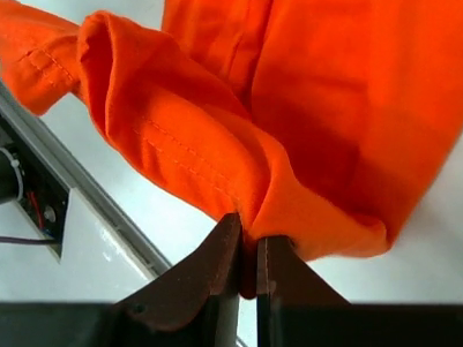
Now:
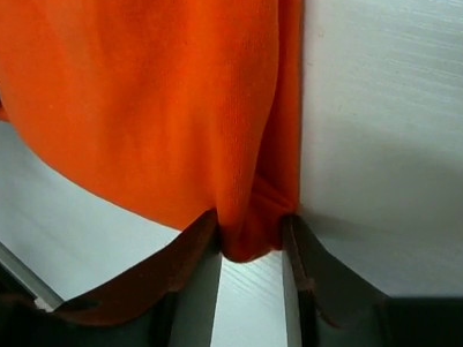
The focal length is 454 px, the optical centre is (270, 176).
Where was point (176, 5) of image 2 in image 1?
[401, 12]
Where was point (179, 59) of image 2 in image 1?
[384, 44]
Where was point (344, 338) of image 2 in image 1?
on the gripper
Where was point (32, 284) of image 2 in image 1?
[70, 172]
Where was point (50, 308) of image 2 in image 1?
[85, 196]
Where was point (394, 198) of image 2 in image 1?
out of view
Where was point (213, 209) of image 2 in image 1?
moved
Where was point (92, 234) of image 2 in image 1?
hidden
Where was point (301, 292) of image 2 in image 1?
on the gripper
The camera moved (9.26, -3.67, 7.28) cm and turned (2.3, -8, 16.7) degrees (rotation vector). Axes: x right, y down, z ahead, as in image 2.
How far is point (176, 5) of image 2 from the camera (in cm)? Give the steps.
Match in image 1: (401, 12)
Lens distortion: small
Corrected for the turn = (401, 12) rotated by (-2.3, 8, -16.7) degrees = (417, -15)
Parallax in x = 417 - 176 = 241 px
Pixels from centre = 417 - 270 = 147 px
Depth = (focal length × move right - pixels from centre × move ahead) / parallax = (454 × 9.26 - 147 × 7.28) / 241 = (4204.04 - 1070.16) / 241 = 3133.88 / 241 = 13.0 cm
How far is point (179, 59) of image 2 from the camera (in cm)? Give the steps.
Match in image 1: (384, 44)
Lens distortion: small
Corrected for the turn = (384, 44) rotated by (-2.3, 8, -16.7) degrees = (409, 21)
Parallax in x = 409 - 179 = 230 px
Pixels from centre = 409 - 270 = 139 px
Depth = (focal length × move right - pixels from centre × move ahead) / parallax = (454 × 9.26 - 139 × 7.28) / 230 = (4204.04 - 1011.92) / 230 = 3192.12 / 230 = 13.9 cm
